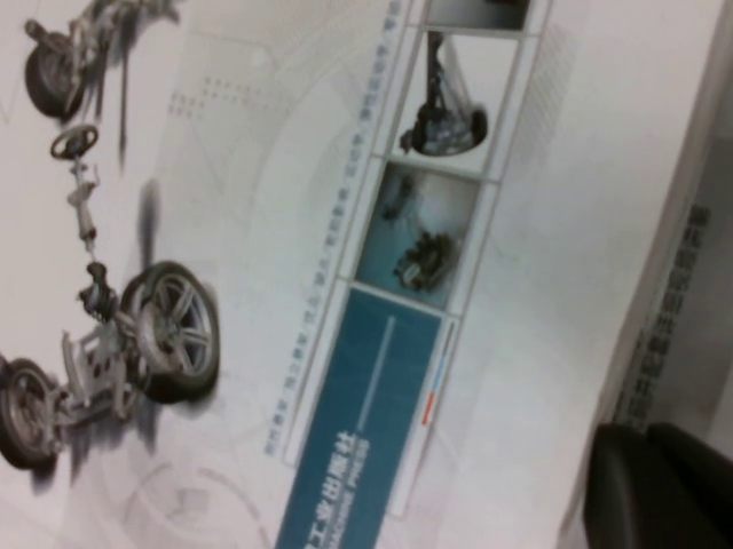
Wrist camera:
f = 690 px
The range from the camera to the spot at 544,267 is 11.9 centimeters.
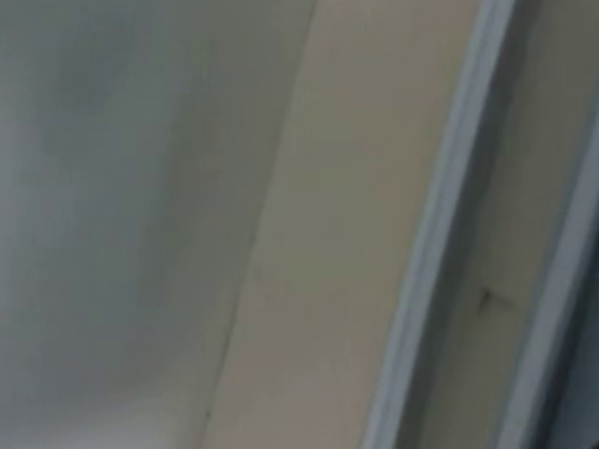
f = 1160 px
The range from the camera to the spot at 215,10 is 17.7 centimeters.
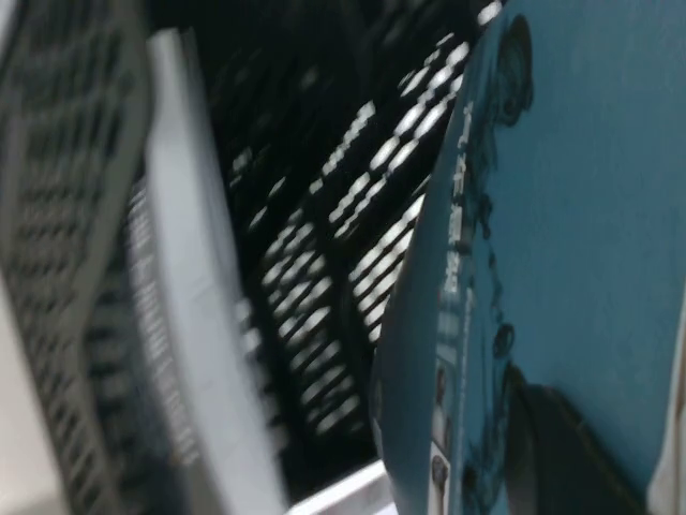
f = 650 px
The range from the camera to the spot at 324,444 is 44.5 centimeters.
